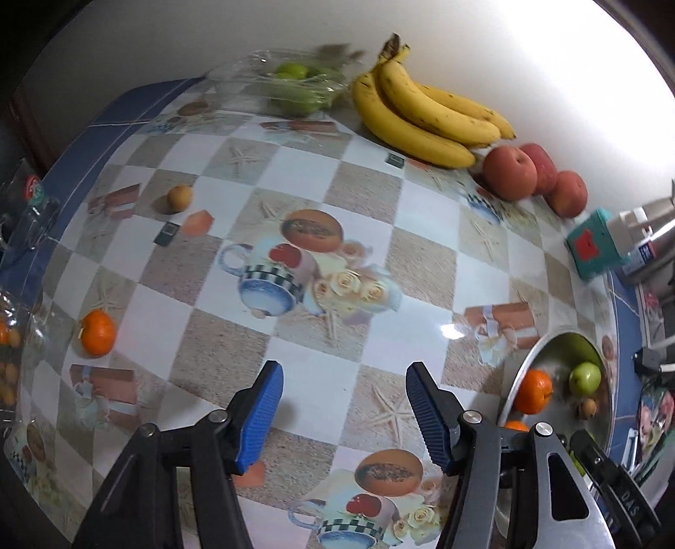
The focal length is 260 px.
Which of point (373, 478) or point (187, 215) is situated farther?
point (187, 215)

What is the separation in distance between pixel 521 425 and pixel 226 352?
0.240 metres

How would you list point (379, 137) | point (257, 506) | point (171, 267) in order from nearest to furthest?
point (257, 506)
point (171, 267)
point (379, 137)

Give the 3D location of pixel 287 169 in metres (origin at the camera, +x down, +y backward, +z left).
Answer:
(-0.127, -0.230, 0.054)

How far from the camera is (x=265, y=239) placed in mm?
204

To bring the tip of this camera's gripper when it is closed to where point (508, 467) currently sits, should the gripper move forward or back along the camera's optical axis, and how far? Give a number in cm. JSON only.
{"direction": "back", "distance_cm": 7.0}

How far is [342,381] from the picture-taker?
177 mm

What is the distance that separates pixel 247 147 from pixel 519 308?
333 millimetres

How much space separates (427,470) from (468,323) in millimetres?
128

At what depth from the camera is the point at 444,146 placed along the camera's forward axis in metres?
0.240

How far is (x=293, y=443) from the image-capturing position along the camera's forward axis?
0.157 meters

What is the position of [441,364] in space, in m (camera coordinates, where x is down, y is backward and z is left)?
(0.053, -0.191, -0.079)

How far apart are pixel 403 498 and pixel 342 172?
29.5 centimetres

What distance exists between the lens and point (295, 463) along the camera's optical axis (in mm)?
152

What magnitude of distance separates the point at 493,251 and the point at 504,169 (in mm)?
107

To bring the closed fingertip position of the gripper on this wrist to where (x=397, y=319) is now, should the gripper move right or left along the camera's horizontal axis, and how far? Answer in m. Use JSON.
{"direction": "right", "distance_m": 0.043}

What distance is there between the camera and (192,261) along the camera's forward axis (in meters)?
0.189

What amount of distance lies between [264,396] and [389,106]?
0.309m

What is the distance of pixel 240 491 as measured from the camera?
0.137 m

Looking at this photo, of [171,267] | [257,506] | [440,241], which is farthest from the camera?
[440,241]

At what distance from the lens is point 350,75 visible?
0.886 feet

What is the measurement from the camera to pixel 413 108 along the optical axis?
0.221 m

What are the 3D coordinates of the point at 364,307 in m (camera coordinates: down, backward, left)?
(0.008, -0.197, -0.017)

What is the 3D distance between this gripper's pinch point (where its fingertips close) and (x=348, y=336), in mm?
58

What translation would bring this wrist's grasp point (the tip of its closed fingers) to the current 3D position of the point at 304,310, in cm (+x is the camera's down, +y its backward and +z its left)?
(-2.5, -5.9, 2.7)

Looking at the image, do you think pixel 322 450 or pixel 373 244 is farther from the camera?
pixel 373 244

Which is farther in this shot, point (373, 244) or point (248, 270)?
point (373, 244)
